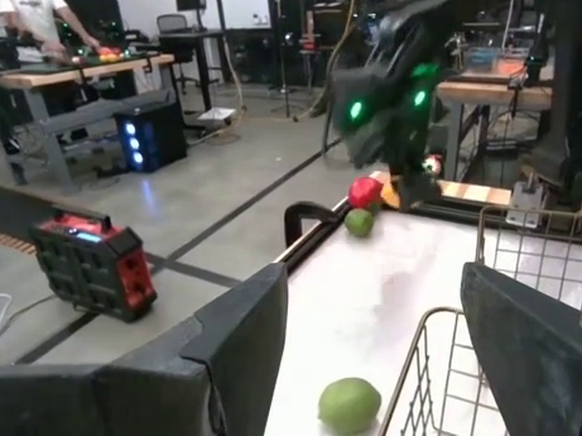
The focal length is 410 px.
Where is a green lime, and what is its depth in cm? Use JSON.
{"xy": [351, 397], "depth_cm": 38.2}
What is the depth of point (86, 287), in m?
1.795
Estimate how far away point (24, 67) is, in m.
2.958
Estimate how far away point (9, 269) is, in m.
2.194
